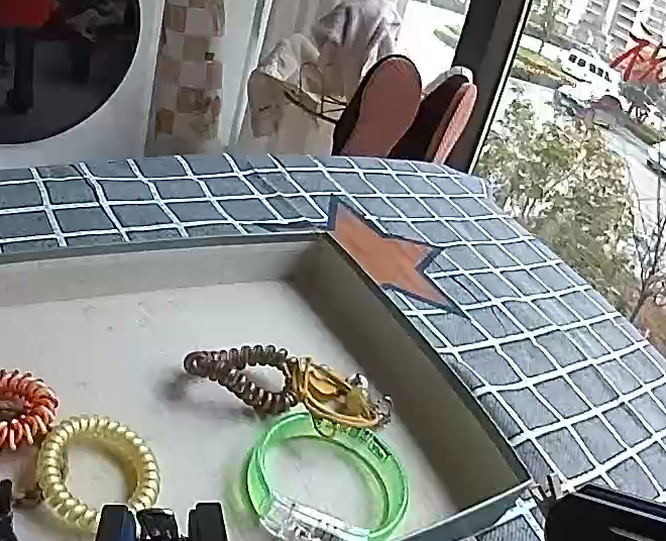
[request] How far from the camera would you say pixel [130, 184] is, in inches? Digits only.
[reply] 18.3
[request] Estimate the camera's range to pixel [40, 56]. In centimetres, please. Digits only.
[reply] 110.9
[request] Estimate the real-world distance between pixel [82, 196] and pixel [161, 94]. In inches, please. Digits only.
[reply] 41.5
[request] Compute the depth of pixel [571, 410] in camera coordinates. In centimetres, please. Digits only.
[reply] 39.7
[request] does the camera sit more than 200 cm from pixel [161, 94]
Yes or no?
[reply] no
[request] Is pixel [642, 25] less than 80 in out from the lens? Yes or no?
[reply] yes
